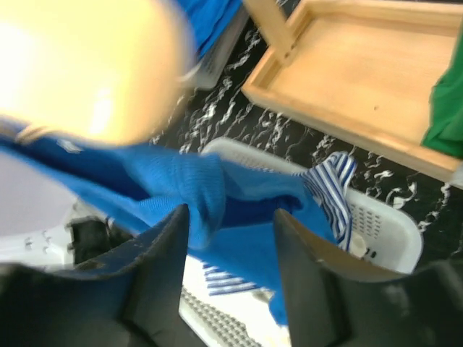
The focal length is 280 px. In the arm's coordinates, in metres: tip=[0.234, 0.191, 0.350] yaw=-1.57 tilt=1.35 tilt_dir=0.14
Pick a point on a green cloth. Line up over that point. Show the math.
Green cloth: at (444, 135)
Spot straight below the gripper: (353, 274)
Gap right in the image ≈ 0.147 m
Gap up in the image ≈ 0.149 m
Image right, in the arm's axes = (cos(yaw), sin(yaw)) = (cos(-1.57), sin(-1.57)) = (0.001, -1.000)
Image up, in the arm's axes = (-sin(yaw), cos(yaw)) = (1.000, 0.001)
Move = gap right * image right + gap up * image up = 0.147 * (0.001, -1.000) + 0.149 * (1.000, 0.001) = (0.149, -0.147) m
Target = tip + move = (0.234, 0.191) + (0.149, -0.147) = (0.383, 0.044) m
Length of the move = sqrt(0.149^2 + (-0.147)^2) = 0.209 m
Lined up before moving (within 0.02 m)? 0.209 >= 0.02, so no
